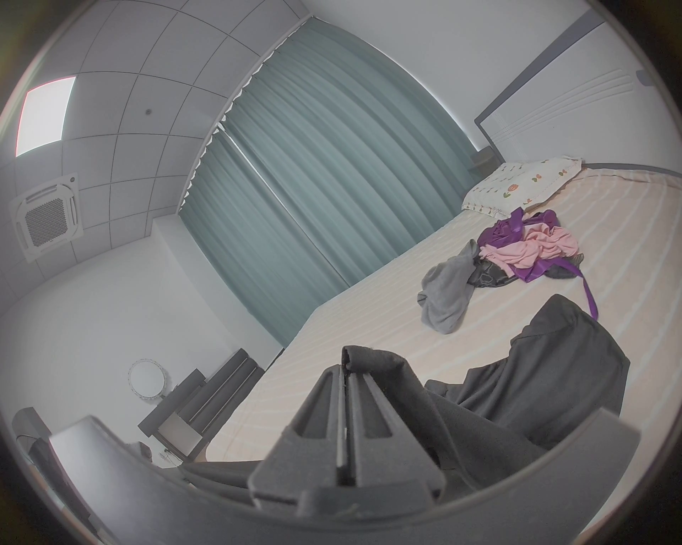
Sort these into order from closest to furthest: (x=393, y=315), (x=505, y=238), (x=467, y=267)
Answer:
(x=505, y=238) → (x=467, y=267) → (x=393, y=315)

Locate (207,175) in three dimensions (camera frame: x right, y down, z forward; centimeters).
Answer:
(-174.4, -127.9, 190.9)

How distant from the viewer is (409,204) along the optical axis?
1469 mm

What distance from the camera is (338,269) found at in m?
1.879

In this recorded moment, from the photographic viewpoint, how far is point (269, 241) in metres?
2.002

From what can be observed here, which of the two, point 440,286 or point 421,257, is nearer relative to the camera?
point 440,286

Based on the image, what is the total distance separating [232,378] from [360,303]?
6.732ft

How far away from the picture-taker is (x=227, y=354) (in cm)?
214.3

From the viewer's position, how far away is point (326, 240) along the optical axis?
1.797 m

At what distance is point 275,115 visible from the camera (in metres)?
1.426

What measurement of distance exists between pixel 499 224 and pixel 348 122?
1.510 meters

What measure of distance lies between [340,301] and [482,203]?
3.716 ft

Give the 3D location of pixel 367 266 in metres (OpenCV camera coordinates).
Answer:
(0.255, -0.061, 1.778)

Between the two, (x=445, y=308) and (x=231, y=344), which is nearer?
(x=445, y=308)

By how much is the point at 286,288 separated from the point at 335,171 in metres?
1.434

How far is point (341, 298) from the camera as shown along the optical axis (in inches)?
57.77

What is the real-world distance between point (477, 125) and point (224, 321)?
336.1 centimetres

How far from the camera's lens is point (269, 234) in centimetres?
196.6

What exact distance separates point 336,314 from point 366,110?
1671 mm

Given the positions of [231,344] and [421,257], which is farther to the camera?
[231,344]

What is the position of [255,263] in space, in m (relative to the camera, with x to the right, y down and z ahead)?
(-1.078, -0.111, 2.197)

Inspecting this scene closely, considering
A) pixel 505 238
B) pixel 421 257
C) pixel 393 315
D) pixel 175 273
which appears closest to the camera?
pixel 505 238

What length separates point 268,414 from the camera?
2.001 feet
